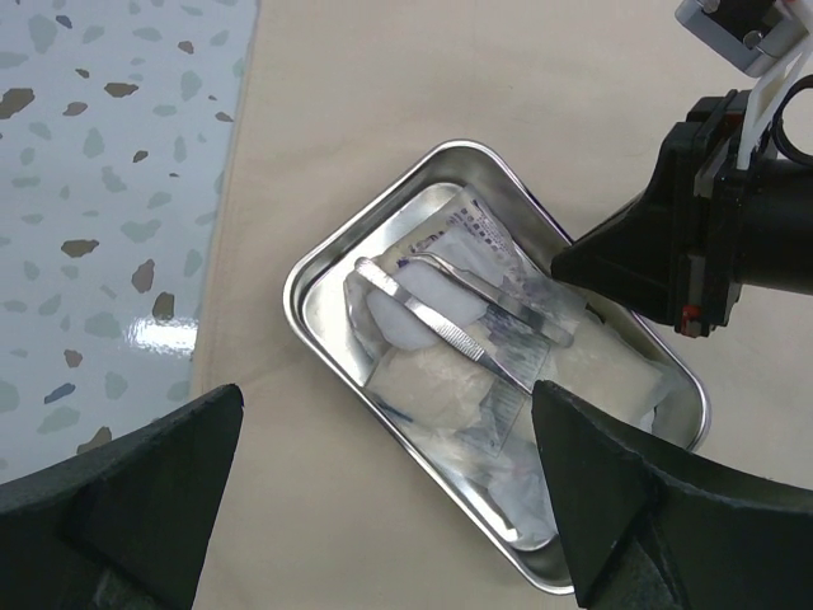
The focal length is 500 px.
**Question:** How far must I translate sideways so my jaws align with the cloth at (574, 88)? Answer in meters. Format: JSON Positive means right.
**Answer:** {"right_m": 0.137}

**Question:** From the tips of the fingers, how far is it to the small steel tray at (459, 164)? Answer in meters. Format: JSON
**Answer:** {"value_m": 0.219}

